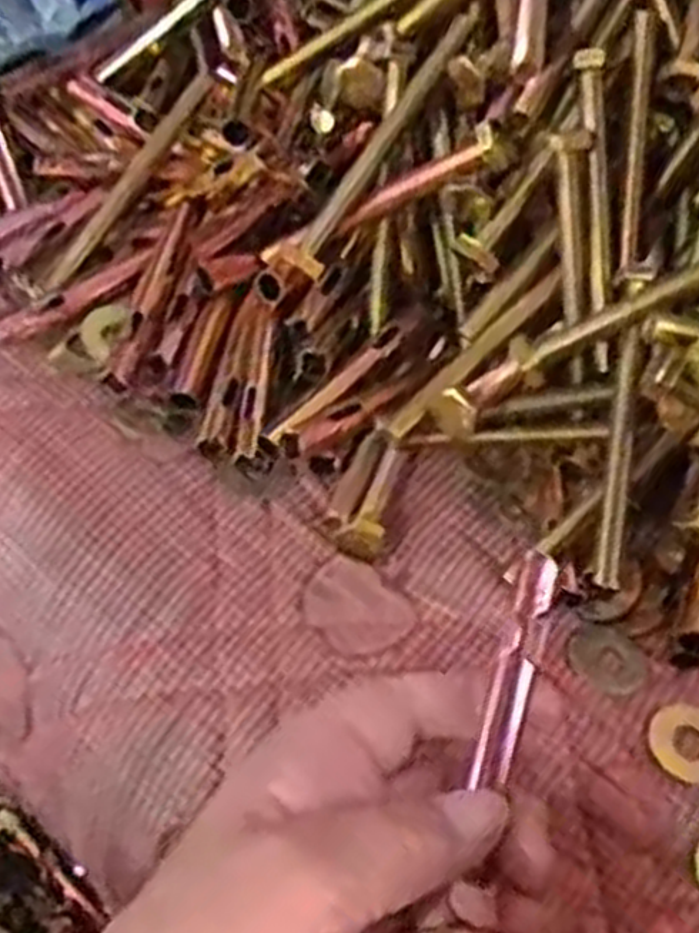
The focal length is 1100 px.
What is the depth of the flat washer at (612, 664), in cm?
34.3
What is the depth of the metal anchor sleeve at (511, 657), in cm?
28.3
